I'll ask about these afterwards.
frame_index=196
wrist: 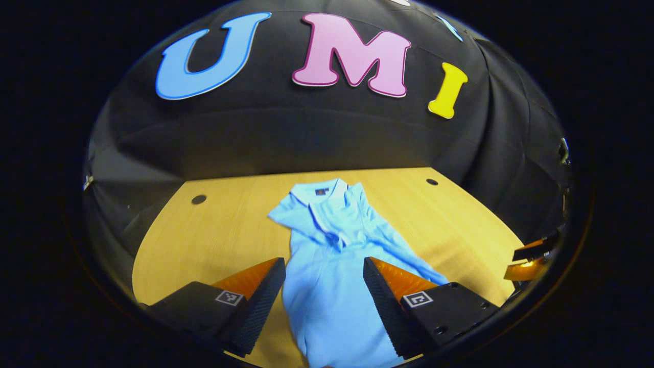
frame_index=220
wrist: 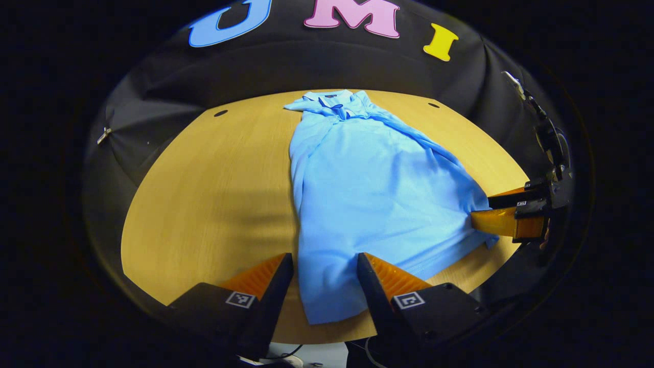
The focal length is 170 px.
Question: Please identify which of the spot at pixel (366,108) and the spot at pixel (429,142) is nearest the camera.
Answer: Pretty sure it's the spot at pixel (429,142).

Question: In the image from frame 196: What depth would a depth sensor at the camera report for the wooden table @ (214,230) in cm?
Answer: Roughly 28 cm from the viewpoint.

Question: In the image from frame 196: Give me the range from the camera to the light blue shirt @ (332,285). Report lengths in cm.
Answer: Close to 20 cm.

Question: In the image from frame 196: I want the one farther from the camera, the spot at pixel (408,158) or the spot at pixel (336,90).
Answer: The spot at pixel (408,158), I'd say.

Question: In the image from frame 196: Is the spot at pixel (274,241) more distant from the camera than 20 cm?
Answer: yep

